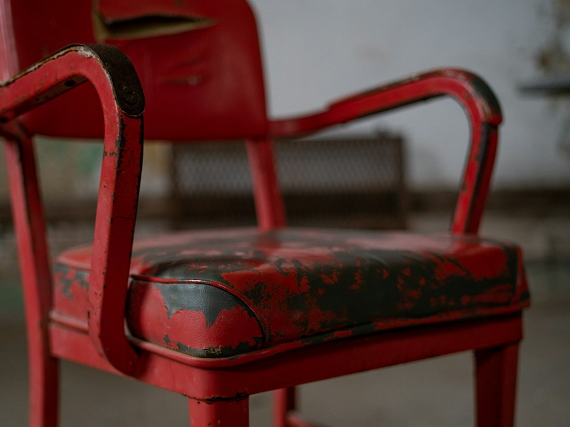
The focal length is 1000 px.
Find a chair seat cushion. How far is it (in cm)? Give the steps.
Location: (297, 287)
Endpoints: (58, 295), (525, 279)
Size in the image = √((525 − 58)² + (295 − 279)²) = 467 px
Physical size ≈ 53.8 cm
Distance from the camera = focal length × physical size ÷ size in the image = 1000 × 53.8 ÷ 467 = 115.2 cm
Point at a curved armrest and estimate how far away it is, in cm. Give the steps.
Location: (112, 174)
Endpoints: (65, 48), (133, 371)
Size in the image = √((133 − 65)² + (371 − 48)²) = 330 px
Physical size ≈ 36.6 cm
Distance from the camera = focal length × physical size ÷ size in the image = 1000 × 36.6 ÷ 330 = 110.9 cm
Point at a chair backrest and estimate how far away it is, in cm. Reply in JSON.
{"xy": [149, 31], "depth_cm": 150.6}
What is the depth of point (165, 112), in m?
1.547
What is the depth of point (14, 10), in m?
1.345
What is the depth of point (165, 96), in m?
1.544
